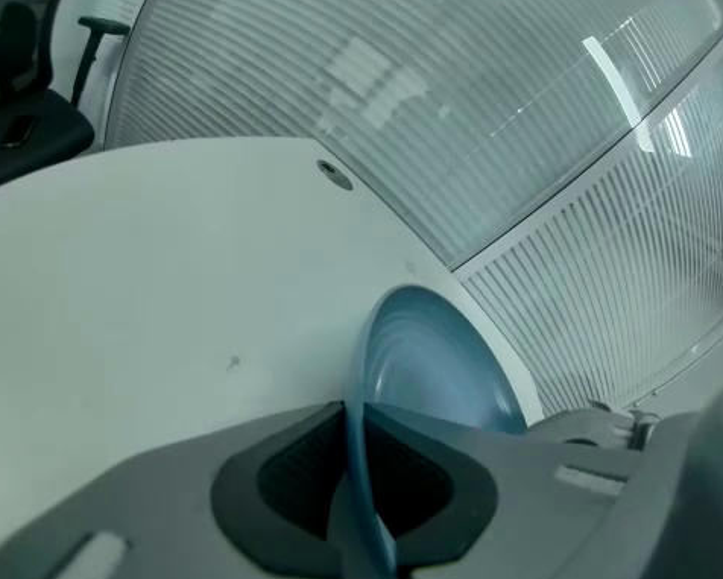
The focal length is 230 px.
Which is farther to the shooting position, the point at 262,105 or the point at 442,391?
the point at 262,105

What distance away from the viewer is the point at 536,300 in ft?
1.589

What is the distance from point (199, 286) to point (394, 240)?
0.273 meters

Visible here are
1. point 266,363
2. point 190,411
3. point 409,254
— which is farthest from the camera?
point 409,254

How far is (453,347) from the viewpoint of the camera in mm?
219

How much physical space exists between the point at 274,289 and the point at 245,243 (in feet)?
0.118

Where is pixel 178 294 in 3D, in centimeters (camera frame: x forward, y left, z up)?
(8.8, 8.4, -0.2)

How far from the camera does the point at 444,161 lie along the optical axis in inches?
15.19

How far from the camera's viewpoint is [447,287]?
0.390 m

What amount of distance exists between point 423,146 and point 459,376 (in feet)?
1.267

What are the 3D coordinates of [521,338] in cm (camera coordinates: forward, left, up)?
(54.2, -43.0, -12.8)

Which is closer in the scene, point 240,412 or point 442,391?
point 240,412

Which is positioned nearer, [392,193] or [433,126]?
[433,126]

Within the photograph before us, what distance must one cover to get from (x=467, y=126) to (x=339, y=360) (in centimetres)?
44.3

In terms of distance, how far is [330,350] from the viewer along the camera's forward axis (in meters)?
0.135

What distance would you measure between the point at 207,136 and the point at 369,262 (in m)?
0.530

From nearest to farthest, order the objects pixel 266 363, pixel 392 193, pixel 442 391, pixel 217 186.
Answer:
1. pixel 266 363
2. pixel 217 186
3. pixel 442 391
4. pixel 392 193

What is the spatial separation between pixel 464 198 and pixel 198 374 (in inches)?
18.86

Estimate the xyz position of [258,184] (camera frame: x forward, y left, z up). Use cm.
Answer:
(17.8, 8.8, 9.1)

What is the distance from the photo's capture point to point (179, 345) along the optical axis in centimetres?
7.8

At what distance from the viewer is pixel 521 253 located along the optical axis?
44.3cm

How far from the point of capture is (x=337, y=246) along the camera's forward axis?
209mm

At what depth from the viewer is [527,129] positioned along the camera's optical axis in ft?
1.046
